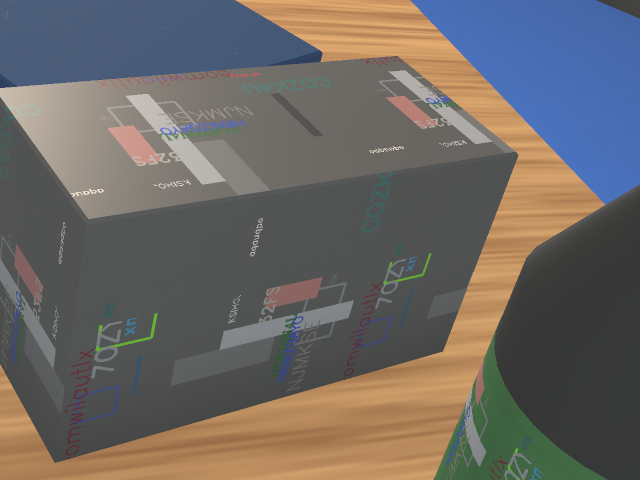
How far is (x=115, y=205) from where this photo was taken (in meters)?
0.247

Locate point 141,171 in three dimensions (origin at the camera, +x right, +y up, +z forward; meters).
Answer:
(-0.043, 0.016, 0.261)

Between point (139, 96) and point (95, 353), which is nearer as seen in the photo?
point (95, 353)

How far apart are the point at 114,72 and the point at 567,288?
0.688 ft

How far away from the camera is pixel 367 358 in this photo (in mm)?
335

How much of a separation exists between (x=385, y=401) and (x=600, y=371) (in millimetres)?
153

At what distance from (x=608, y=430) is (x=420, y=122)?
5.83 inches

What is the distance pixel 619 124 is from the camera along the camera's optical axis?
7.681 feet

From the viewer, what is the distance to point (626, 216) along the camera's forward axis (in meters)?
0.192

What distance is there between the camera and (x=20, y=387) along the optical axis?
0.968ft

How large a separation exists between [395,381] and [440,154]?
0.258ft

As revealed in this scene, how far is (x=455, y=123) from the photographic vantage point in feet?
1.052

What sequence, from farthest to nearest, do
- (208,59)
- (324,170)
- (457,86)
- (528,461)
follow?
(457,86), (208,59), (324,170), (528,461)

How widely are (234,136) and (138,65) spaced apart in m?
0.096

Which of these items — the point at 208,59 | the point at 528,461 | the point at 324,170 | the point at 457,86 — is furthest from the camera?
the point at 457,86

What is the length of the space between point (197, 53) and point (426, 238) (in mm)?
121

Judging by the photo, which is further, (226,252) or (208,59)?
(208,59)

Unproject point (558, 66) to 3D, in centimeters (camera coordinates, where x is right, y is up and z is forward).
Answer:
(55.4, 40.3, 252.9)

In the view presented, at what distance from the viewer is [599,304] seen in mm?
187

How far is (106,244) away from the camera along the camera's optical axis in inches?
9.72

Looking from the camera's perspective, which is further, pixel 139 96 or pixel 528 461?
pixel 139 96

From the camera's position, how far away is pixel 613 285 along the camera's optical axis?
0.612 feet

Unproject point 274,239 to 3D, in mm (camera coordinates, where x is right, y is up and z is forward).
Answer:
(-12, 0, 278)
